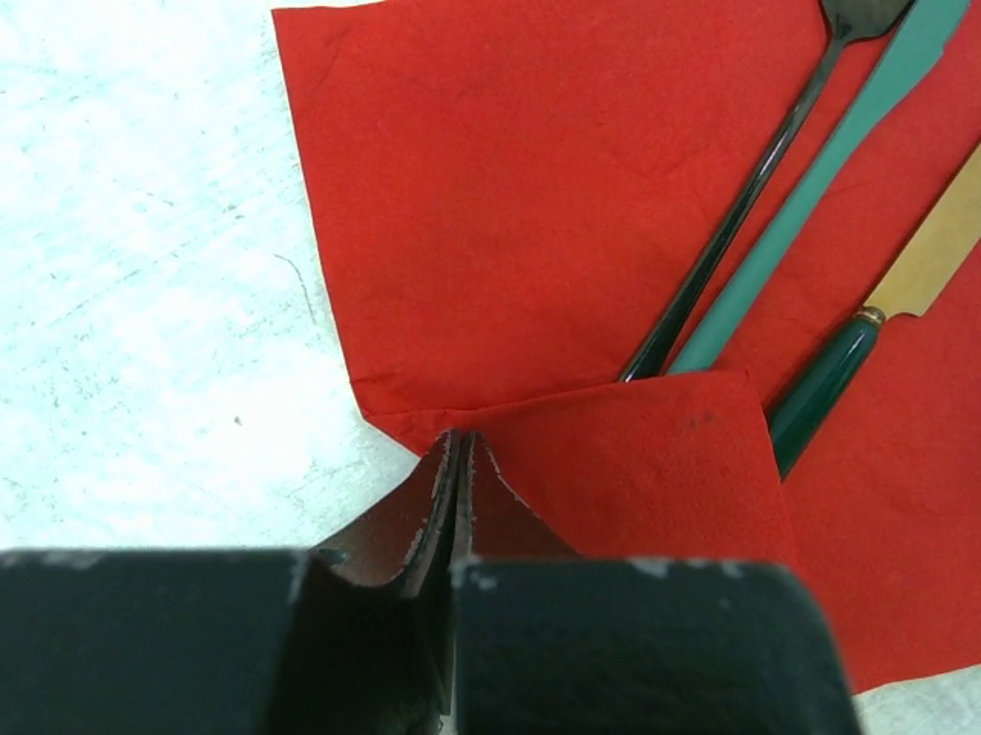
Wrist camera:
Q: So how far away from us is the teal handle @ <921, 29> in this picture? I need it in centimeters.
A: 16.0 cm
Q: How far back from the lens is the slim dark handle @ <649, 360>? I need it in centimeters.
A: 15.4 cm
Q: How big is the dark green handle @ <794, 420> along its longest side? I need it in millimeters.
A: 45 mm
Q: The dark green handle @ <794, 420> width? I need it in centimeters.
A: 1.1 cm
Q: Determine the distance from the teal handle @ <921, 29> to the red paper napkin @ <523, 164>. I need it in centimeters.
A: 11.4 cm
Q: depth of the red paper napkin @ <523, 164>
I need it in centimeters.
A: 15.7 cm
